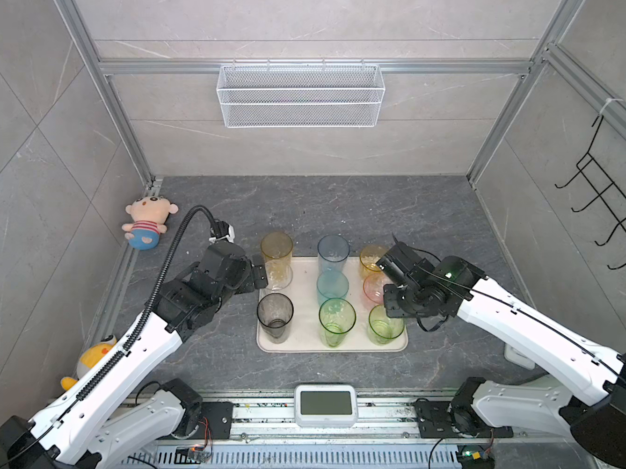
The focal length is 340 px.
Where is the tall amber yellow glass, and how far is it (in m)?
(275, 245), 0.866 m
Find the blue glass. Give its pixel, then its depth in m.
(333, 252), 0.941 m
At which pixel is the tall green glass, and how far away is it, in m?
(339, 311), 0.761 m
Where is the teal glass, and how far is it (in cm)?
(330, 284), 96.3 cm
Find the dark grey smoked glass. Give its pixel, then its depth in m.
(274, 318), 0.886 m
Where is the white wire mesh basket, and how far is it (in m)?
(351, 98), 0.905 m
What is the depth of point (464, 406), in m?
0.649
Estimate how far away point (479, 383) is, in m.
0.665
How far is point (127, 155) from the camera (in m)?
1.147
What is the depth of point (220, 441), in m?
0.727
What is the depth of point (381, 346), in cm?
84.9
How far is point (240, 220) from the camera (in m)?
1.114
